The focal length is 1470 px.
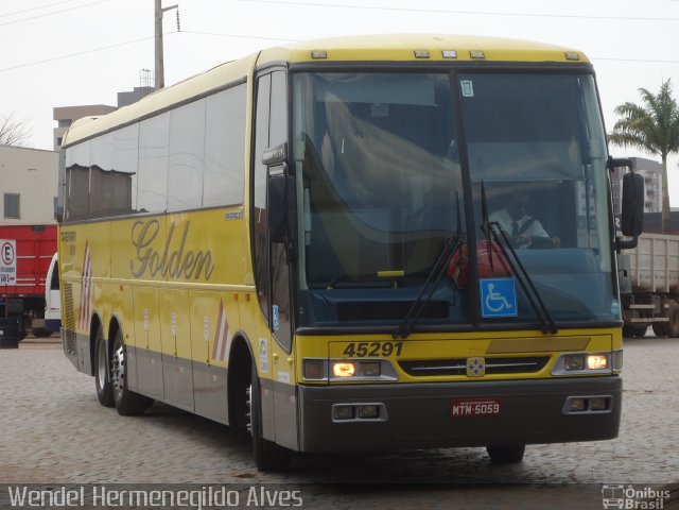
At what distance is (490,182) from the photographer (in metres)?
10.3

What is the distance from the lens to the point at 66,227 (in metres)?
20.0

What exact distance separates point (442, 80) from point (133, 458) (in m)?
4.47

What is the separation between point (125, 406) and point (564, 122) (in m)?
7.67

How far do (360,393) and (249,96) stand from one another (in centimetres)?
291

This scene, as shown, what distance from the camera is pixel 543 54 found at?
10781 mm

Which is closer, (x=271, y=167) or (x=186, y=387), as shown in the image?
(x=271, y=167)

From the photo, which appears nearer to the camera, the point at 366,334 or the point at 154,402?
the point at 366,334

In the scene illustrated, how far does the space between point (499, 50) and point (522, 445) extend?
312cm

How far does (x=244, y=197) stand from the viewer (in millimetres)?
11656

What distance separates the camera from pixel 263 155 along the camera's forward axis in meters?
10.8

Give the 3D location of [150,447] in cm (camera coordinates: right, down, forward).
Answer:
(-175, 178, 1353)

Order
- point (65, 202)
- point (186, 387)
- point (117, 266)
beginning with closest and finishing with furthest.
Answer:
point (186, 387)
point (117, 266)
point (65, 202)

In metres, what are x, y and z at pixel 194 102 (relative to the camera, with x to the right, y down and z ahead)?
(-1.37, -1.44, 13.84)

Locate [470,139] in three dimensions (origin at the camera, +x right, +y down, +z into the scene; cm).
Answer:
(93, -81, 1038)

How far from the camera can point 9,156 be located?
253ft

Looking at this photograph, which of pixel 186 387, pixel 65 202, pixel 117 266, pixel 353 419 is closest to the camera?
pixel 353 419

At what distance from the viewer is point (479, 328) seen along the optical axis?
1009 cm

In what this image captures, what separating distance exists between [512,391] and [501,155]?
1674 mm

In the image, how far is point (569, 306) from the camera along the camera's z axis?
33.6 ft

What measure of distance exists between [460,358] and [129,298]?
6931mm

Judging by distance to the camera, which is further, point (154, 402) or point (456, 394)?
point (154, 402)

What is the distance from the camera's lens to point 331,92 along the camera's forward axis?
10398mm
